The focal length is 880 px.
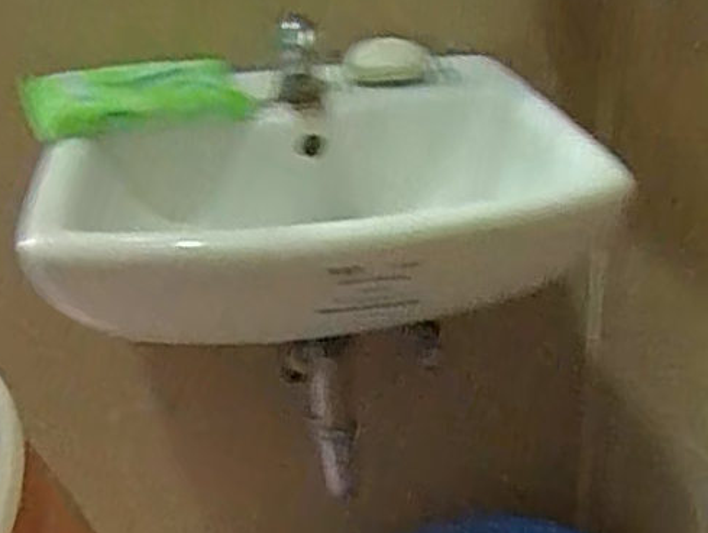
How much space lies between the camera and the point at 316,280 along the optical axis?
1.891 ft

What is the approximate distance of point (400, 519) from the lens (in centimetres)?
105.9

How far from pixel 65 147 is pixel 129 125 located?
5.6cm

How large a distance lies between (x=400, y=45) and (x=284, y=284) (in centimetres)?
29.2

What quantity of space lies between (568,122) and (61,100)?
40.5 cm

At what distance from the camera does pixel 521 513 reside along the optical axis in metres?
1.016

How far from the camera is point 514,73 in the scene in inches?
29.37

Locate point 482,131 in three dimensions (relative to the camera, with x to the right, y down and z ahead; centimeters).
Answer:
(11.2, -11.8, 76.0)

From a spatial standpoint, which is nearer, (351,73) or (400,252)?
(400,252)

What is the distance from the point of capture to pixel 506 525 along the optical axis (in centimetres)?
101.0

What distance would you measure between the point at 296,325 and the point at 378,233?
0.307ft

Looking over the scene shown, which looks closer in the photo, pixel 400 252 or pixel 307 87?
pixel 400 252

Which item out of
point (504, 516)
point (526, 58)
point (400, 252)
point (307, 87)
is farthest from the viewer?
point (504, 516)

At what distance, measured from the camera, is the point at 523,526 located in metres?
1.004

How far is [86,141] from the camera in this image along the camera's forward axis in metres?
0.712

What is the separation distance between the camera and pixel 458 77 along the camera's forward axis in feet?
2.553

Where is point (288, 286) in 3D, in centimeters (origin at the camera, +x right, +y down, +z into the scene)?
(-4.4, 1.3, 58.8)

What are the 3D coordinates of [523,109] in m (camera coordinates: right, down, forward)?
(0.142, -0.132, 0.732)

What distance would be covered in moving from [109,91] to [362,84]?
217mm

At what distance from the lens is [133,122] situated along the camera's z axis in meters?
0.708

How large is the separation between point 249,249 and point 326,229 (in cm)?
5.3

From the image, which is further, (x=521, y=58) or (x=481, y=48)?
(x=481, y=48)

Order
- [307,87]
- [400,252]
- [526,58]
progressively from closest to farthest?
[400,252], [526,58], [307,87]
